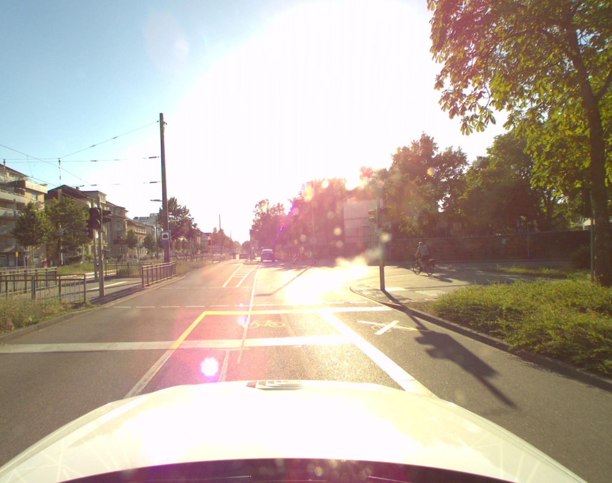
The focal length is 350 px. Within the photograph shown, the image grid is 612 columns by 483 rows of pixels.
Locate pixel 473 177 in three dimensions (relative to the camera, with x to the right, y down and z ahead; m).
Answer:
(27.19, -10.23, 60.42)

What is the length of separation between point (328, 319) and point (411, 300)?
3.46m

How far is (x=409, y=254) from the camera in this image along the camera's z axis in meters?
35.9

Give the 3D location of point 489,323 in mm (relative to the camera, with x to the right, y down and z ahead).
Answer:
(3145, 1415, 6349)

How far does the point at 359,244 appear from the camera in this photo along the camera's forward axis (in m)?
48.5

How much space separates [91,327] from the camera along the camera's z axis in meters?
6.72

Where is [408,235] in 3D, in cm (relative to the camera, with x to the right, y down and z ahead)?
(1052, -53, 3767)

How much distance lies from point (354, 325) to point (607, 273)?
5.24m

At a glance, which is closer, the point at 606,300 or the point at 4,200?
the point at 606,300

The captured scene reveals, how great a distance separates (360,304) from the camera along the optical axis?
9910mm

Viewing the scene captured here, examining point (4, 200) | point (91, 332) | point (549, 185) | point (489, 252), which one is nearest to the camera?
point (91, 332)

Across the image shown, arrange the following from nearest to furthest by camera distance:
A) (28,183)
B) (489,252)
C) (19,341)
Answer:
(19,341) < (489,252) < (28,183)

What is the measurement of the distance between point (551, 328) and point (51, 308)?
10.2 meters

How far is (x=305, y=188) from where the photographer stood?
248 feet

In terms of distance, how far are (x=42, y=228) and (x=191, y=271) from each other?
15.0 m

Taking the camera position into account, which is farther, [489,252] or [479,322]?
[489,252]

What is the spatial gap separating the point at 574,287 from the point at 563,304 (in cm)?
117

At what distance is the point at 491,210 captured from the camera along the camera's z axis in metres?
34.3

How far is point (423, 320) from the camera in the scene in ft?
25.1

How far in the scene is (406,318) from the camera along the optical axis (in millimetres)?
7843

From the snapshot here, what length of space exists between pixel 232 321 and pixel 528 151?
777cm

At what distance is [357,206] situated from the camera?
2202 inches

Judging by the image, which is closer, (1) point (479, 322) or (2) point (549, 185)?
(1) point (479, 322)
